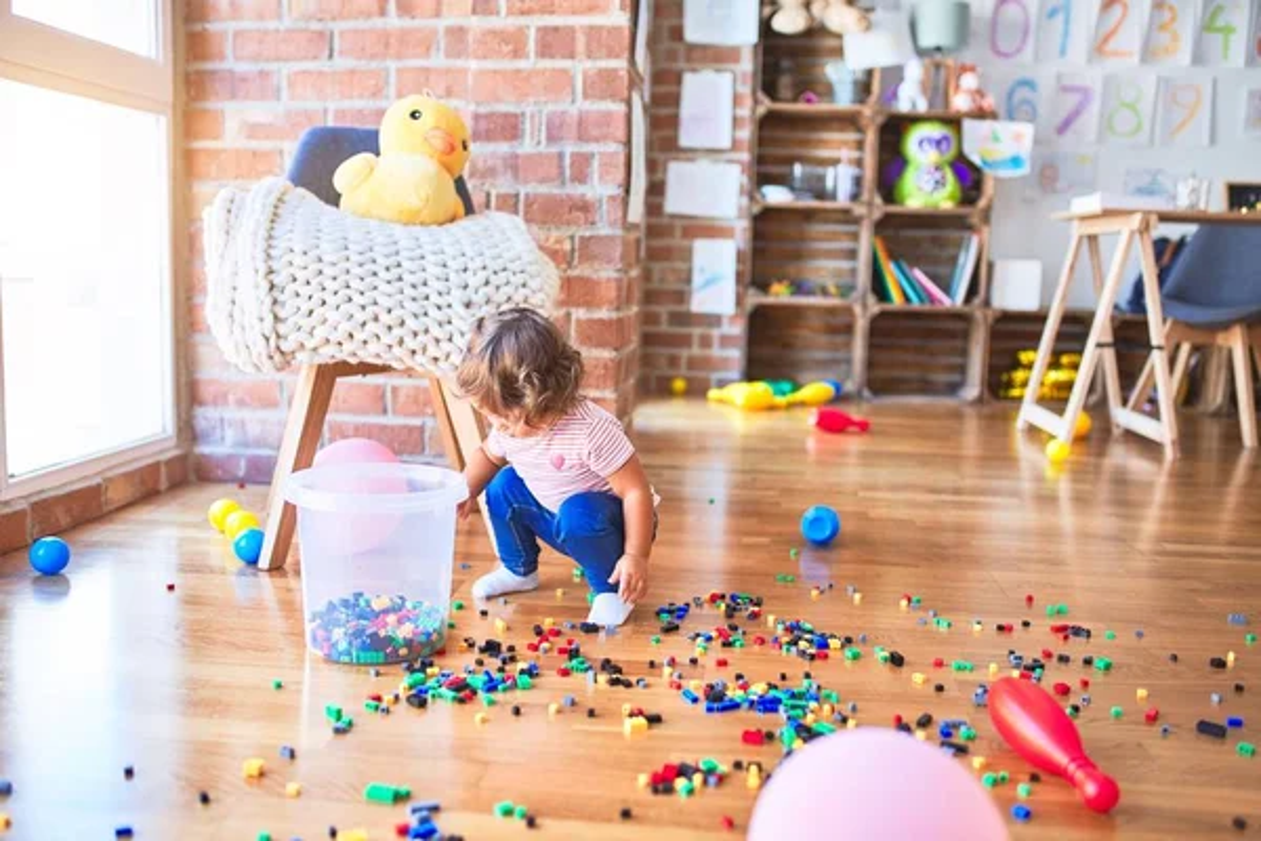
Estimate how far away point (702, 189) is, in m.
4.844
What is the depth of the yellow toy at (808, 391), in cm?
477.0
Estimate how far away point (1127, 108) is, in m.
4.980
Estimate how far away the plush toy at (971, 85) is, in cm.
475.4
